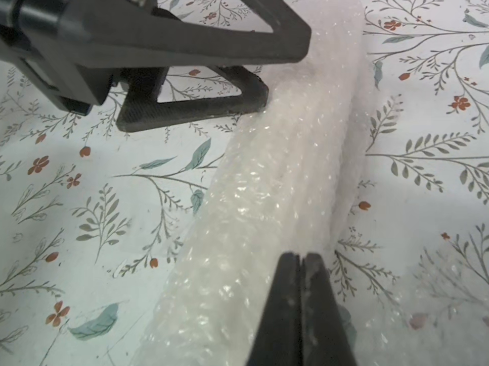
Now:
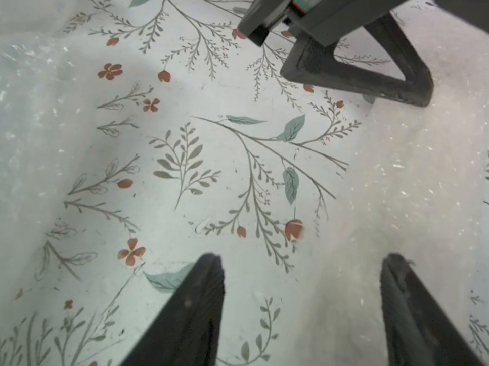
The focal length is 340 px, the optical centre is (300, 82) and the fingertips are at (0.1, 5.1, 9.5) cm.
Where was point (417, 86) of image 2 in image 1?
[247, 96]
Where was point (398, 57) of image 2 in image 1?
[227, 77]
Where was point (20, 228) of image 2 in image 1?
out of view
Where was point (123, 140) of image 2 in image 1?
[50, 220]
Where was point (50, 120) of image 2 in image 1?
out of view
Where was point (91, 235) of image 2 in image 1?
[23, 312]
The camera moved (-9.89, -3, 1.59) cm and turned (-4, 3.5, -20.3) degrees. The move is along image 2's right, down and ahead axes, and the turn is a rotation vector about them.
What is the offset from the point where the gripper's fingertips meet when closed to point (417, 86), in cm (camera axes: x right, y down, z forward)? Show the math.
In image 1: (247, 96)
Lens distortion: small
With the camera's turn undone = (247, 96) rotated by (4, -3.5, 20.3) degrees = (228, 50)
Parallax in x = 228 - 417 = -189 px
Pixels from centre = 228 - 300 = -72 px
Depth = (focal length × move right - pixels from centre × move ahead) / parallax = (340 × (-9.89) - (-72) × 1.59) / (-189) = (-3362.6 - (-114.48)) / (-189) = -3248.12 / (-189) = 17.2 cm
Right of the camera = (x - centre x) × depth / focal length = (417 - 300) × 17.2 / 340 = 5.9 cm
Down from the camera = (y - centre y) × depth / focal length = (86 - 82) × 17.2 / 340 = 0.2 cm
Offset = (right, down, depth) - fingertips = (5.9, 0.2, 17.2) - (0.1, 5.1, 9.5) = (5.8, -4.9, 7.7) cm
Between the fingers? no
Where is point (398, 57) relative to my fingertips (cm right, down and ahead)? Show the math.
In image 1: (227, 77)
Lens distortion: small
With the camera's turn undone = (227, 77) rotated by (4, -3.5, 20.3) degrees = (216, 24)
Parallax in x = 216 - 398 = -182 px
Pixels from centre = 216 - 300 = -84 px
Depth = (focal length × move right - pixels from centre × move ahead) / parallax = (340 × (-9.89) - (-84) × 1.59) / (-182) = (-3362.6 - (-133.56)) / (-182) = -3229.04 / (-182) = 17.7 cm
Right of the camera = (x - centre x) × depth / focal length = (398 - 300) × 17.7 / 340 = 5.1 cm
Down from the camera = (y - centre y) × depth / focal length = (57 - 82) × 17.7 / 340 = -1.3 cm
Offset = (right, down, depth) - fingertips = (5.1, -1.3, 17.7) - (0.1, 5.1, 9.5) = (5.0, -6.4, 8.2) cm
Between the fingers? no
